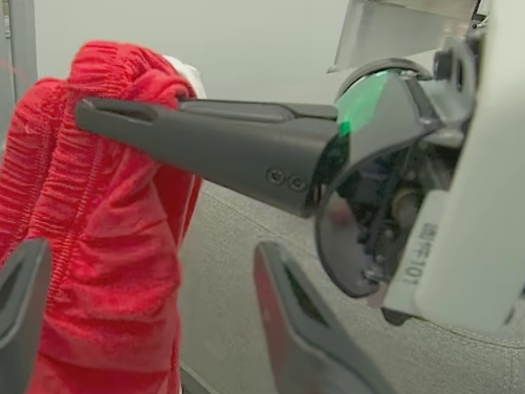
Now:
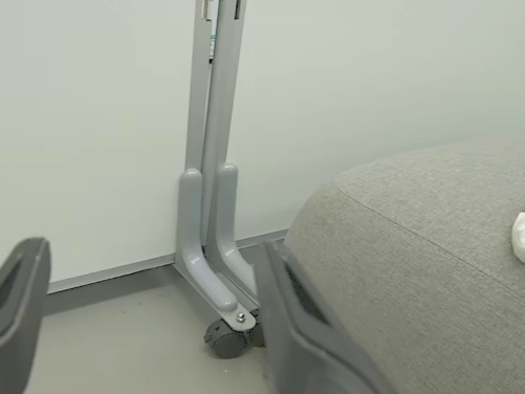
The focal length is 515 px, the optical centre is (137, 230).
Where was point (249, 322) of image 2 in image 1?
hidden
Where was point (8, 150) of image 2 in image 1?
out of view
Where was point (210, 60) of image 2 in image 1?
[7, 36]
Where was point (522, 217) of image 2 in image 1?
hidden
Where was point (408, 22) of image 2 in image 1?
out of view
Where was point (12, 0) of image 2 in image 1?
out of view
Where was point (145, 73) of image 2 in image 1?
out of view
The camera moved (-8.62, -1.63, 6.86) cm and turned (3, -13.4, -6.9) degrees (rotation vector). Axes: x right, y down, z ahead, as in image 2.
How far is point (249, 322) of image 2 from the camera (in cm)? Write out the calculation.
In image 1: hidden, so can't triangulate
Depth: about 77.1 cm
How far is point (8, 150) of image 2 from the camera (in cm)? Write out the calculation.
In image 1: out of view, so can't triangulate
Depth: about 68.3 cm
